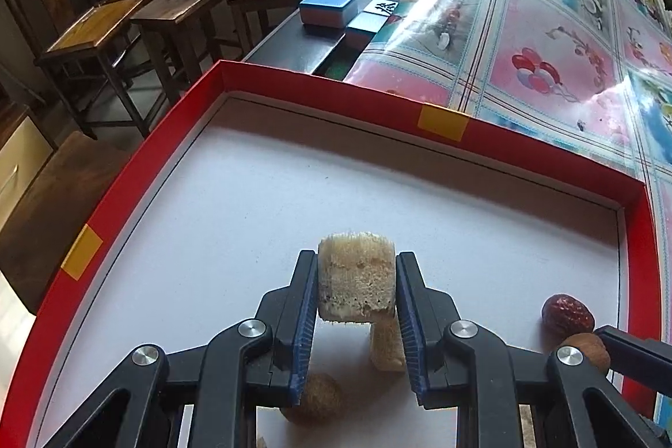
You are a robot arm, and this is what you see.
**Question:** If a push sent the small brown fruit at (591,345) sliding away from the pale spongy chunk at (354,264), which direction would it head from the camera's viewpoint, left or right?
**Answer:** right

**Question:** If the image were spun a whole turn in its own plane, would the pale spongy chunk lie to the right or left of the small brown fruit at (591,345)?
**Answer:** left

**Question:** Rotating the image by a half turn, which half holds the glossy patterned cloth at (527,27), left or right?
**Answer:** left

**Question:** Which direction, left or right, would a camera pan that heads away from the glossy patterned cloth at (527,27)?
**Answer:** left

